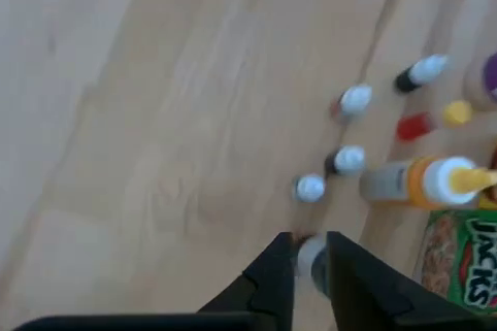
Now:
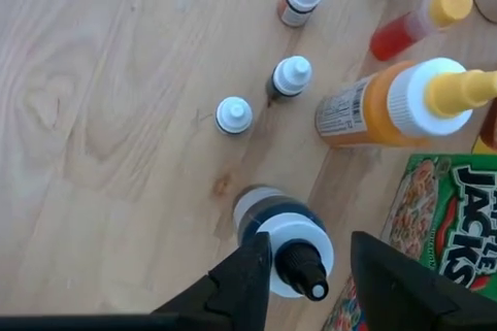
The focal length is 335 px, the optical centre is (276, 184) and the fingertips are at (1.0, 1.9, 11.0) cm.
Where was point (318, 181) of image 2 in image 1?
[364, 231]
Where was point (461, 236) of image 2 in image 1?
[477, 269]
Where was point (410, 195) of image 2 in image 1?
[435, 240]
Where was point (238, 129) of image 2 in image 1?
[314, 200]
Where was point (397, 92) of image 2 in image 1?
[429, 178]
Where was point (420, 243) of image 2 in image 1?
[447, 276]
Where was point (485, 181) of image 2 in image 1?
[490, 230]
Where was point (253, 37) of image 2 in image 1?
[314, 131]
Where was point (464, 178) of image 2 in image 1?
[475, 228]
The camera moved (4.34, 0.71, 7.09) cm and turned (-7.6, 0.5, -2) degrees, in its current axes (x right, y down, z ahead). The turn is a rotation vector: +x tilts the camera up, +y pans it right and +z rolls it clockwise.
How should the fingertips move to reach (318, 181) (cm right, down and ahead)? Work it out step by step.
In image 1: (364, 231)
Lens distortion: small
Without the rotation = (364, 231) rotated by (7.6, -0.5, 2) degrees = (359, 189)
Shift in x = 359 - 318 = 41 px
Pixels from centre = 359 - 276 = 83 px
Depth = (focal length * move right - pixels from centre * move ahead) / shift = (335 * 4.34 - 83 * 7.09) / 41 = (1453.9 - 588.47) / 41 = 865.43 / 41 = 21.1 cm
Right of the camera = (x - centre x) * depth / focal length = (318 - 276) * 21.1 / 335 = 2.6 cm
Down from the camera = (y - centre y) * depth / focal length = (181 - 184) * 21.1 / 335 = -0.2 cm
Offset = (right, down, depth) - fingertips = (2.6, -0.2, 21.1) - (1.0, 1.9, 11.0) = (1.6, -2.1, 10.1) cm
Between the fingers? no
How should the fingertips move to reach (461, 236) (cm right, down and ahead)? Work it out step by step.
In image 1: (477, 269)
Lens distortion: small
Without the rotation = (477, 269) rotated by (7.6, -0.5, 2) degrees = (466, 229)
Shift in y = 229 - 236 = -7 px, too small to triangulate
Estimated depth: about 15.3 cm
Right of the camera: about 8.6 cm
Down from the camera: about 2.4 cm
Offset = (right, down, depth) - fingertips = (8.6, 2.4, 15.3) - (1.0, 1.9, 11.0) = (7.6, 0.5, 4.3) cm
Between the fingers? no
